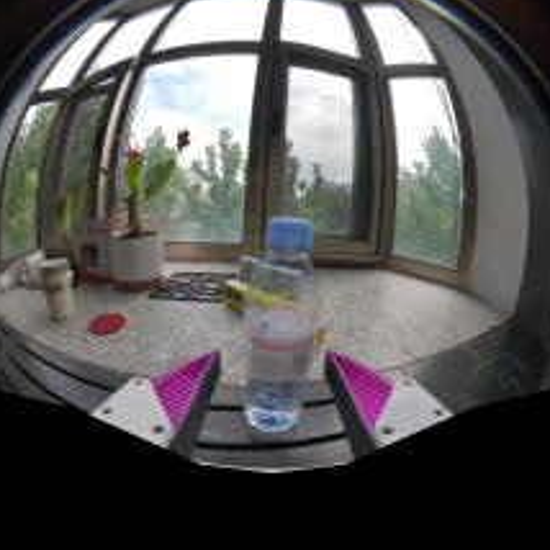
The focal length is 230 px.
estimated depth of pixel <366, 340> = 39.5 cm.
range pixel <224, 276> to pixel <350, 219> = 65.2 cm.
closer one (pixel <224, 276>, pixel <209, 176>) = Pixel <224, 276>.
closest to lens, pixel <191, 127> or pixel <350, 219> = Pixel <191, 127>.
pixel <271, 83> camera range = 69.3 cm.
pixel <273, 312> distance from lens = 15.6 cm.
